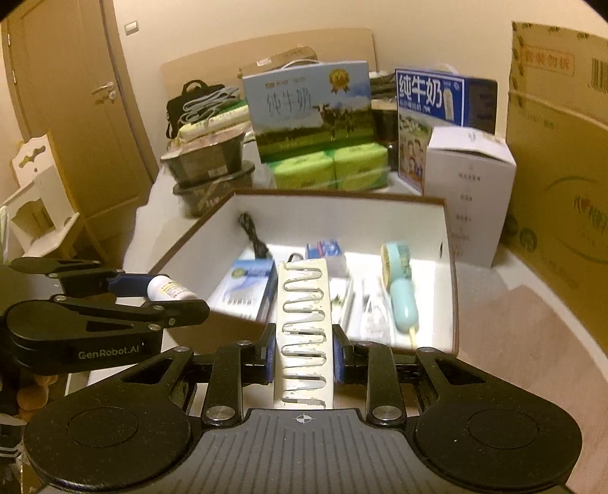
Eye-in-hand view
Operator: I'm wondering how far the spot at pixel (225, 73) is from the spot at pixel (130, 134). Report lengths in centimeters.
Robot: 68.6
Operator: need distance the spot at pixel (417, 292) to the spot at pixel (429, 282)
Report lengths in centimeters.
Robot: 2.8
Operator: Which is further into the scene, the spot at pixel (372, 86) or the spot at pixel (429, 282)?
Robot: spot at pixel (372, 86)
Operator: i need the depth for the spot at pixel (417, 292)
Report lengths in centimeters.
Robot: 38.8
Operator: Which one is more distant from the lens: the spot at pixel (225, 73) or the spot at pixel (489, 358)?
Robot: spot at pixel (225, 73)
